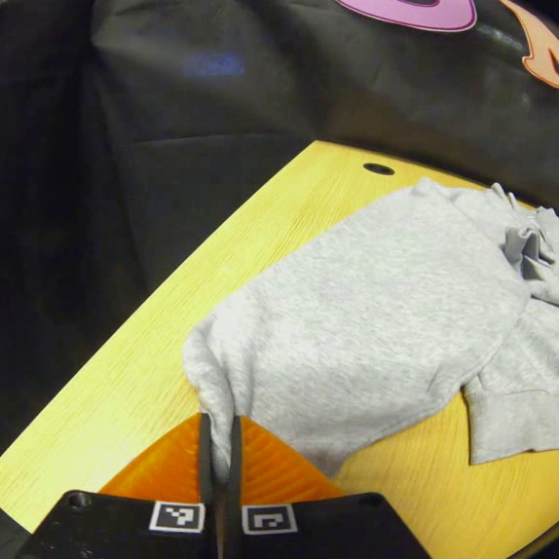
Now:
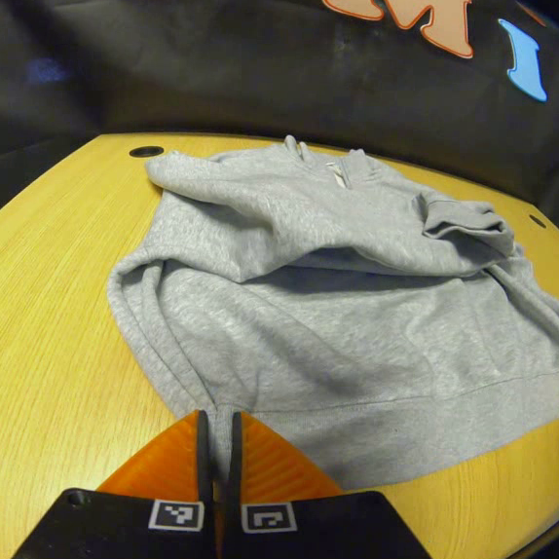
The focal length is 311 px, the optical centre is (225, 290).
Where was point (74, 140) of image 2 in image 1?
[294, 140]
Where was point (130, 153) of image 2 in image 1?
[364, 167]
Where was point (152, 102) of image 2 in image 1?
[377, 122]
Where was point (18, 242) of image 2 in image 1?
[304, 225]
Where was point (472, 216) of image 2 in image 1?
out of view
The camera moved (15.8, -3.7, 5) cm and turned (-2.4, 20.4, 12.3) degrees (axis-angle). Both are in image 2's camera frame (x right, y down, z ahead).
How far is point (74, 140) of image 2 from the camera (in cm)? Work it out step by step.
Same point in image 1: (294, 140)
Lens distortion: too large to triangulate
Estimated depth ≈ 47.9 cm
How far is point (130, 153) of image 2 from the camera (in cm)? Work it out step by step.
Same point in image 1: (364, 167)
Lens distortion: too large to triangulate
Estimated depth ≈ 43.0 cm
